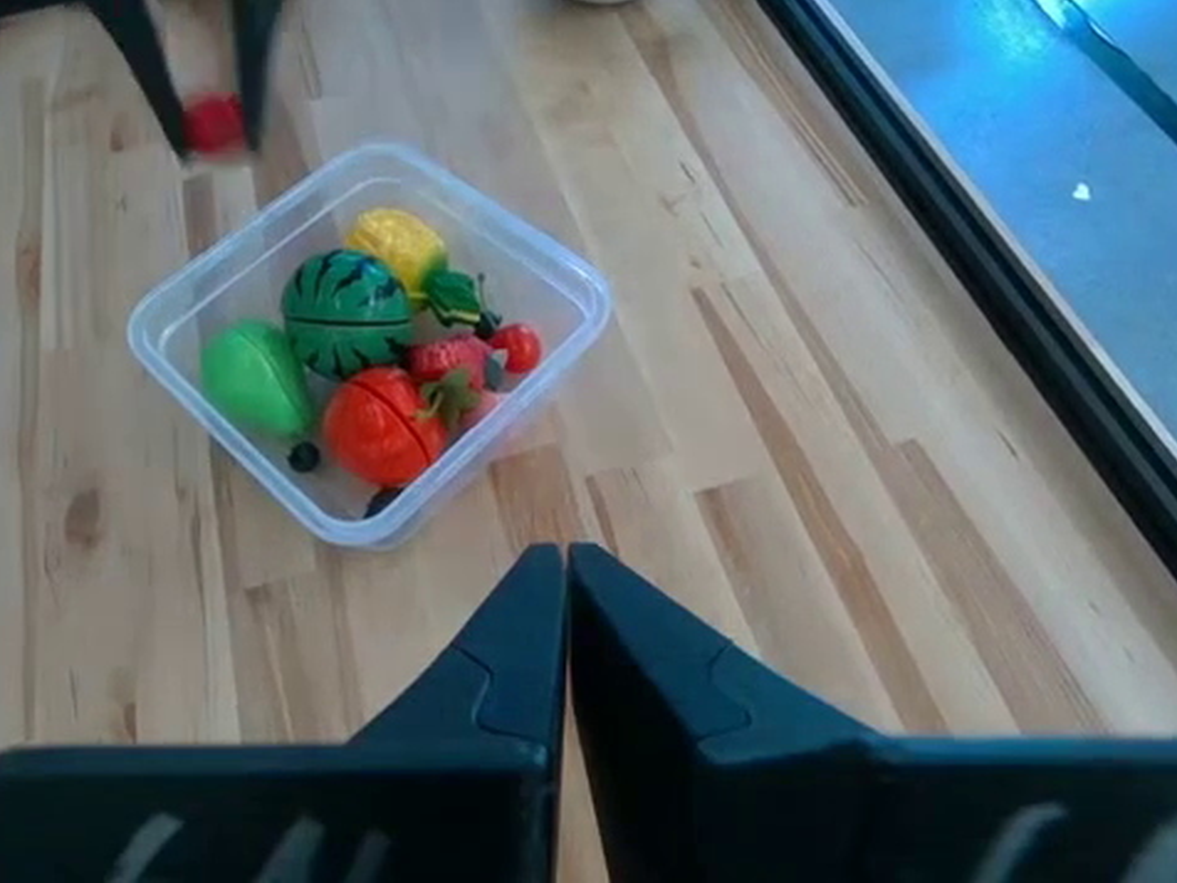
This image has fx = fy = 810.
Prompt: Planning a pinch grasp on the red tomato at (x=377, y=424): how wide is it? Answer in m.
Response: Approximately 0.050 m

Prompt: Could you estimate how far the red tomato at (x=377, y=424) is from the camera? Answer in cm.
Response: Approximately 35.1 cm

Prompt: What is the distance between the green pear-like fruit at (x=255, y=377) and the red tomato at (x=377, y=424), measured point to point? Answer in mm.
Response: Approximately 68 mm

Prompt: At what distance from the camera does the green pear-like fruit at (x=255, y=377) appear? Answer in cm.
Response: Approximately 37.5 cm

